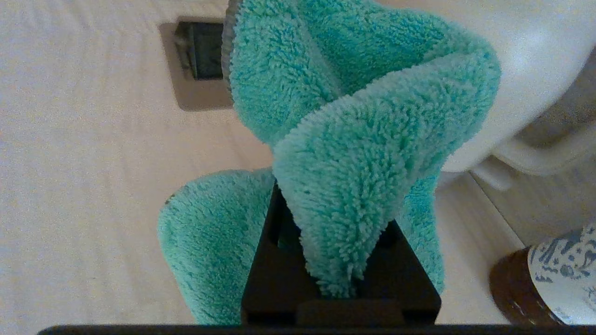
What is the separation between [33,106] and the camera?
0.229 meters

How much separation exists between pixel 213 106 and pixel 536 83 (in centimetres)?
24.5

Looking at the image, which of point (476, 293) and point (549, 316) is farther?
point (476, 293)

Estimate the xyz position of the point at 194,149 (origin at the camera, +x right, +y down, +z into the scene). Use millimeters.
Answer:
(-88, -17, 250)

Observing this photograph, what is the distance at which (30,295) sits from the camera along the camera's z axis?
0.165 meters

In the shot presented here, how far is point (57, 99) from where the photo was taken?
239 mm

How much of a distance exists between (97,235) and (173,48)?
0.664ft

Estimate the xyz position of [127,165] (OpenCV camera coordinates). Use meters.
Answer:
(-0.130, -0.003, 0.225)

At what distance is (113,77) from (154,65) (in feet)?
0.129

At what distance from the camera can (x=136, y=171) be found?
8.82 inches

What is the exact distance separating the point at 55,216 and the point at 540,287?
0.314 metres

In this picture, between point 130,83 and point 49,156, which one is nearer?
point 49,156

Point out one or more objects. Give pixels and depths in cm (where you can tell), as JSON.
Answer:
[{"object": "brown bottle", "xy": [544, 274], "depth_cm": 18.6}, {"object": "fluffy teal cloth", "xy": [354, 140]}]

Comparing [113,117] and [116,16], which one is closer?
[113,117]

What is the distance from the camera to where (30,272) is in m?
0.171

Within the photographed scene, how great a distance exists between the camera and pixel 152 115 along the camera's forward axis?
25.7 centimetres

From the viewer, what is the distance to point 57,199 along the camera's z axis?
0.646ft

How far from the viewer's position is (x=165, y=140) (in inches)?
9.71
